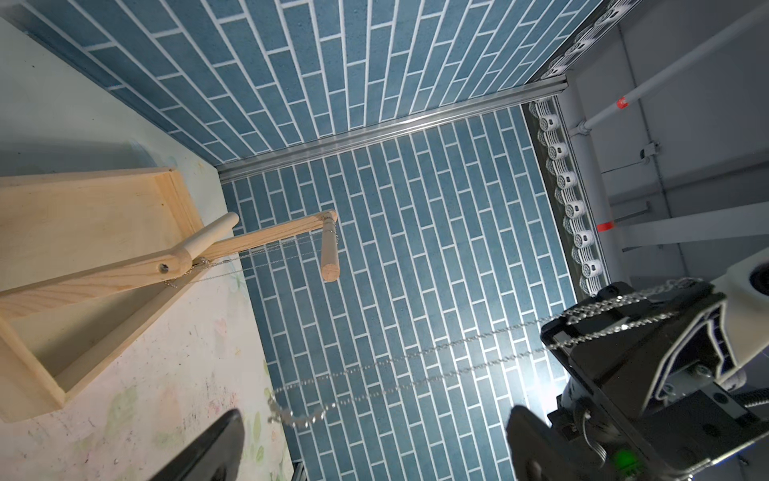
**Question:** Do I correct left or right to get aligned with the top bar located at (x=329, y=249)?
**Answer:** Left, judging by the image.

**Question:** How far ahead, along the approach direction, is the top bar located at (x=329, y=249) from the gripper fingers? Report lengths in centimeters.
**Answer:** Around 19.2 cm to go.

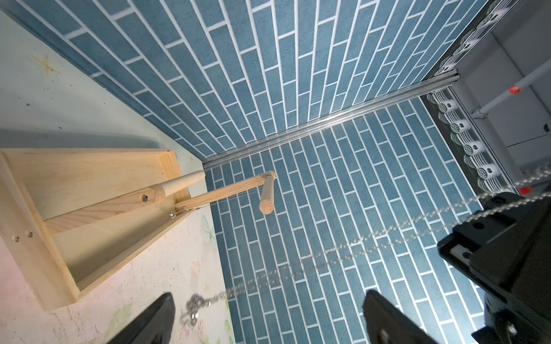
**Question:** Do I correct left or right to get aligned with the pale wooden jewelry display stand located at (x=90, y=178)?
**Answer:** Left, judging by the image.

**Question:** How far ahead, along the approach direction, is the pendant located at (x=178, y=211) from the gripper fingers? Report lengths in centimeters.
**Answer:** Around 31.8 cm to go.

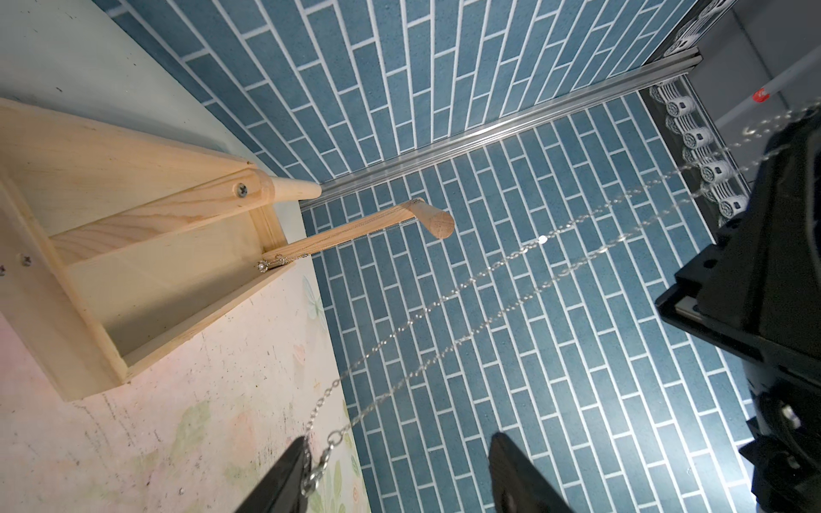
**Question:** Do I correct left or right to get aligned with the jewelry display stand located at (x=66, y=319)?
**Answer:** Left, judging by the image.

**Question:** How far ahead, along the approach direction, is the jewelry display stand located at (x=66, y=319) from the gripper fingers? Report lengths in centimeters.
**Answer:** Around 6.4 cm to go.

